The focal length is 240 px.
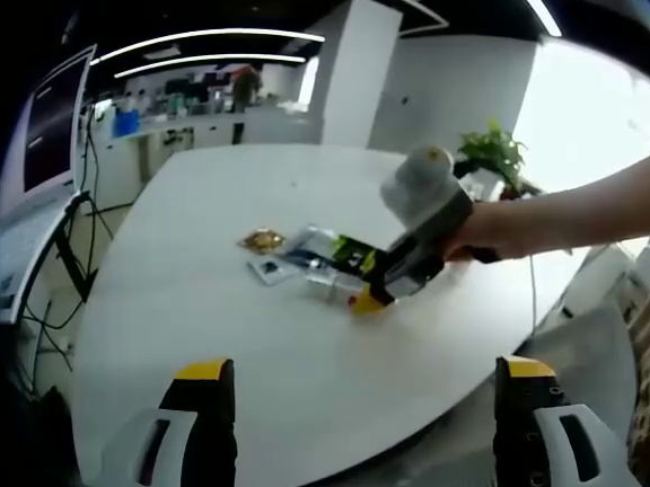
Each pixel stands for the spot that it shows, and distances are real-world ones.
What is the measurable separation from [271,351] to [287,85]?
5456 mm

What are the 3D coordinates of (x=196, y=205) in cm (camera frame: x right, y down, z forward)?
(-28.7, -8.7, 47.6)

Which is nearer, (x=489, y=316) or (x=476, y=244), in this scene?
(x=476, y=244)

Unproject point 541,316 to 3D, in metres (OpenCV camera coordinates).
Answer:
(0.408, 0.134, 0.301)

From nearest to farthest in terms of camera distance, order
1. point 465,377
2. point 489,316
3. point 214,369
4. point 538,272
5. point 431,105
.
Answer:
point 214,369 < point 465,377 < point 489,316 < point 538,272 < point 431,105

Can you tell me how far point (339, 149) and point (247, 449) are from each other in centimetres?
117.8

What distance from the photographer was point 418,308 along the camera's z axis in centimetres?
30.6

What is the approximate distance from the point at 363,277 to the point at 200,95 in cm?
488.1

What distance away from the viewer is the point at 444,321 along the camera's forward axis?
28.7 centimetres

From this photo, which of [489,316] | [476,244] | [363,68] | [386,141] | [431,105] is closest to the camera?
[476,244]

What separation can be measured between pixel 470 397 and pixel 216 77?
5265mm

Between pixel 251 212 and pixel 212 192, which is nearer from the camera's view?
pixel 251 212

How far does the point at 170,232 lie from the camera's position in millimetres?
381

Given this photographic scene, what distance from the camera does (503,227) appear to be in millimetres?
165

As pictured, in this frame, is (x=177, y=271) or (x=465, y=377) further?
(x=177, y=271)

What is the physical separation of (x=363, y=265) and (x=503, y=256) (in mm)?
218

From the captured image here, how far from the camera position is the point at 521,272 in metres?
0.423

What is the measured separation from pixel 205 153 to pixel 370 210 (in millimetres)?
739

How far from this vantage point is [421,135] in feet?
8.954

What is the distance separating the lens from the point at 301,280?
32.9cm

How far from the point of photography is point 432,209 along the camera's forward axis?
181 mm

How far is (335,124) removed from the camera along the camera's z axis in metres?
2.646

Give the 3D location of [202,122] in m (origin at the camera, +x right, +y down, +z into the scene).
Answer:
(-1.209, -1.166, 1.874)
